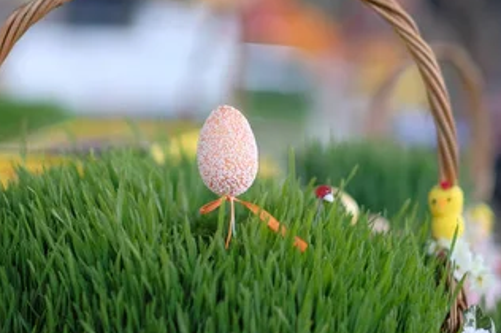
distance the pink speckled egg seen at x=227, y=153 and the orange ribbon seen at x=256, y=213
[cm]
The distance from the pink speckled egg seen at x=227, y=153 to the orange ribbon seen at x=256, y=213 is 5.5 cm.

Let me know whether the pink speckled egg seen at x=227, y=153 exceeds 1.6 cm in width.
Yes

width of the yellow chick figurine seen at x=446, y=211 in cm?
In reality, the yellow chick figurine seen at x=446, y=211 is 2.2 cm wide.

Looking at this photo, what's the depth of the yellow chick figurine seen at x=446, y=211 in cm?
The camera is separated from the yellow chick figurine seen at x=446, y=211 by 114.1 cm.

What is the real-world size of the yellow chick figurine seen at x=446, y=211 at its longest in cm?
In real life, the yellow chick figurine seen at x=446, y=211 is about 4.0 cm long.

